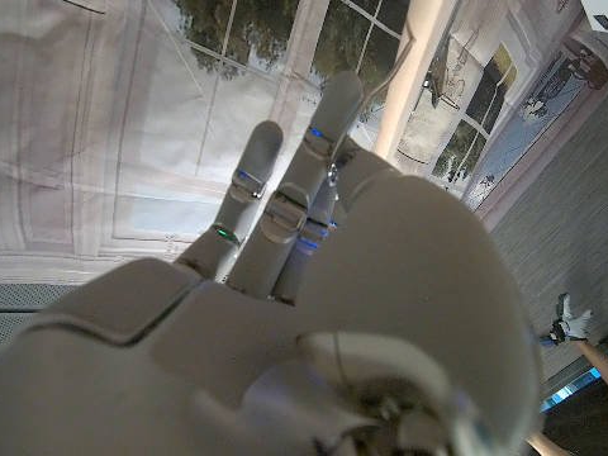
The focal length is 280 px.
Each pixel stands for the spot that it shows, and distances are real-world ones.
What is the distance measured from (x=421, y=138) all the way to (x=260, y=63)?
0.329 m

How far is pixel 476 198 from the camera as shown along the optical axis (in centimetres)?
86.4

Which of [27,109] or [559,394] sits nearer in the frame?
[27,109]

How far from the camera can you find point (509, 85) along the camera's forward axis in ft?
2.074

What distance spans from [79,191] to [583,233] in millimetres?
2095

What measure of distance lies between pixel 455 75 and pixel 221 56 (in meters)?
0.403

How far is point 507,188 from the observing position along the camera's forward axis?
33.57 inches

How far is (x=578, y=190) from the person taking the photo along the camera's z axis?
1533 millimetres

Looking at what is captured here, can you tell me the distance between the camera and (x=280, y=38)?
1.291 feet

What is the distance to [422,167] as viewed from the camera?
23.25 inches

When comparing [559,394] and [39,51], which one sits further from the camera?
[559,394]

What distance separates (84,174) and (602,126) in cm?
219.3

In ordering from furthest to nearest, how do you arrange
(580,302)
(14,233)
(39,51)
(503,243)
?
(503,243) > (580,302) > (14,233) > (39,51)

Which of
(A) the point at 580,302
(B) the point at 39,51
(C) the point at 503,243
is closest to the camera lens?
(B) the point at 39,51

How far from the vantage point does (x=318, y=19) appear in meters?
0.403

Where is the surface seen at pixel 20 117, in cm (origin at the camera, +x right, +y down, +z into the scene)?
(-35.2, -12.7, 35.1)

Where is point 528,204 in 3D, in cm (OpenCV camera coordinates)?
(134.4, -12.7, 170.5)

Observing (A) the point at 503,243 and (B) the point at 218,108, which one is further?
(A) the point at 503,243

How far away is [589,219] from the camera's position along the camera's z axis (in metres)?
1.478

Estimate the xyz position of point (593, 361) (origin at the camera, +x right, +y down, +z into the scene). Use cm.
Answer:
(138.7, 59.4, 134.6)

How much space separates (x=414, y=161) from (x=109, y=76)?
1.695 ft

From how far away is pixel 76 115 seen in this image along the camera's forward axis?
0.364 m

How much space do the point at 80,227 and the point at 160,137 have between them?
0.190 m
